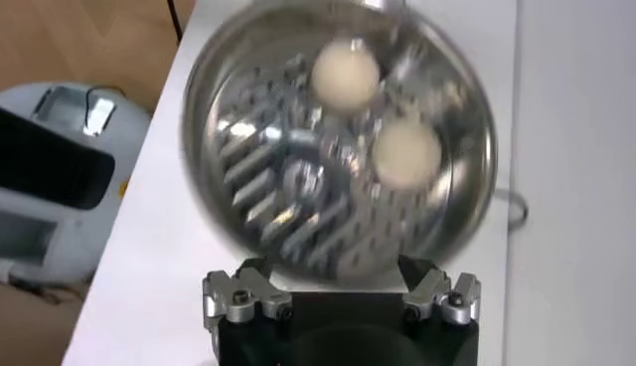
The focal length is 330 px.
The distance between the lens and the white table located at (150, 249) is 44.2 cm.
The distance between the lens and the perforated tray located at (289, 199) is 35.0 cm.
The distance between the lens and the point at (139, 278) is 43.1 cm.
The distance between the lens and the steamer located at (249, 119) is 35.9 cm.
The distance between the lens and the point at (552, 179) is 57.9 cm.
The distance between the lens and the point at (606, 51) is 67.9 cm.
